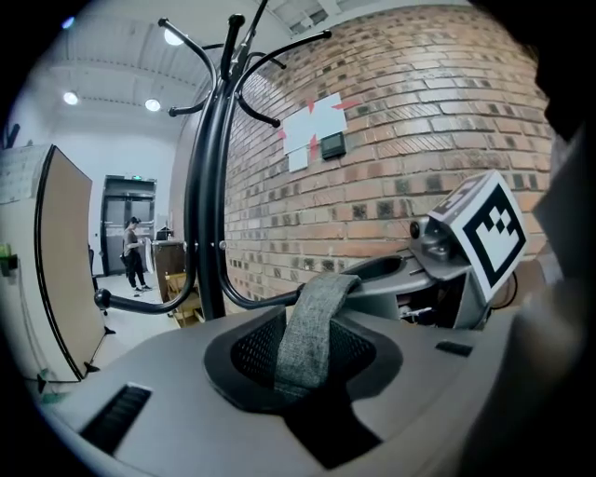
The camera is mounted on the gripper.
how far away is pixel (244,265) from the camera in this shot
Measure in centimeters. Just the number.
80.1
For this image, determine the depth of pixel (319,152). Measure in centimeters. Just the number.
47.7
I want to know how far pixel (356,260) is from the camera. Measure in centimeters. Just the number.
42.5
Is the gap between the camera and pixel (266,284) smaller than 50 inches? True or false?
True.
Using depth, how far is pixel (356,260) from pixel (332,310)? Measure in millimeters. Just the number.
368
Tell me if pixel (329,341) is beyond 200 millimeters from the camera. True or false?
False.
